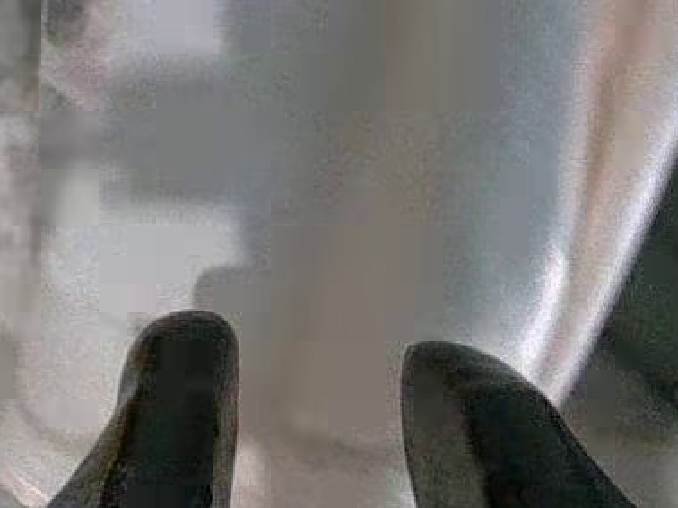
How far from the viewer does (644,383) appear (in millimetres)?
935

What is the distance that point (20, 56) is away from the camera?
1.041m

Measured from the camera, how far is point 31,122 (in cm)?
96.6

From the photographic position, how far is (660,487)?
86.0 centimetres

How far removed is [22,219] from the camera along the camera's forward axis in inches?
34.14

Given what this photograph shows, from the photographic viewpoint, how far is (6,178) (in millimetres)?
899
